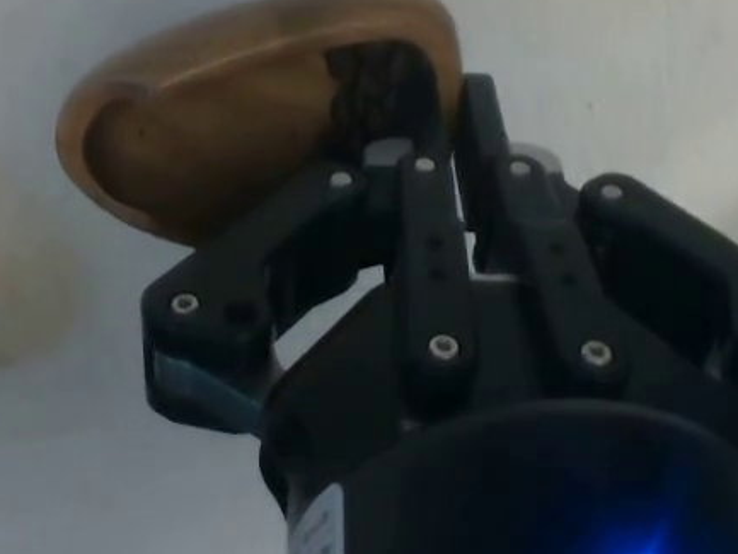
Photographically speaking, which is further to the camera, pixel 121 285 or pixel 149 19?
pixel 121 285

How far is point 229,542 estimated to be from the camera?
0.547m

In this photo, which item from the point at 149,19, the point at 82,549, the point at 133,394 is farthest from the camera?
the point at 82,549

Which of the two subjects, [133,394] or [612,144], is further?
[133,394]

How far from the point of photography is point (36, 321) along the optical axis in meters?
0.432

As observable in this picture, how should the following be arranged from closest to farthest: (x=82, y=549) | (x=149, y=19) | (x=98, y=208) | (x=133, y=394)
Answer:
(x=149, y=19) → (x=98, y=208) → (x=133, y=394) → (x=82, y=549)

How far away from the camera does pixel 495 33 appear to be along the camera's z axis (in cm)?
37.6

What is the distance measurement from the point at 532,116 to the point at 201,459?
23.2cm

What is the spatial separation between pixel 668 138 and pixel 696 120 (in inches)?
0.48

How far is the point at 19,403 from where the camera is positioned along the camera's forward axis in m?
0.462

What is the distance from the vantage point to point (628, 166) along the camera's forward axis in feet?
1.387

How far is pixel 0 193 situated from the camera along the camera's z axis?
390 millimetres

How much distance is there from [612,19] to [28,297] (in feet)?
0.833

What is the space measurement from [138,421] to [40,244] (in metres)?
0.110

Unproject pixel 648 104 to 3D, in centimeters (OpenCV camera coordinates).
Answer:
(10.7, -6.6, 40.5)

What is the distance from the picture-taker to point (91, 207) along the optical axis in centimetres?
40.0

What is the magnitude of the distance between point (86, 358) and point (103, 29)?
15.8 cm

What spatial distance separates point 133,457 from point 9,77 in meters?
0.207

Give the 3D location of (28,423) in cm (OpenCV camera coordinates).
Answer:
(-15.6, 6.7, 47.0)

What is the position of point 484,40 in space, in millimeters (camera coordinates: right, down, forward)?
(42, -86, 377)

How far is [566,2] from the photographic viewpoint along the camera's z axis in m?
0.372

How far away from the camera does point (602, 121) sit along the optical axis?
0.407 meters

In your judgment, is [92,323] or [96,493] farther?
[96,493]
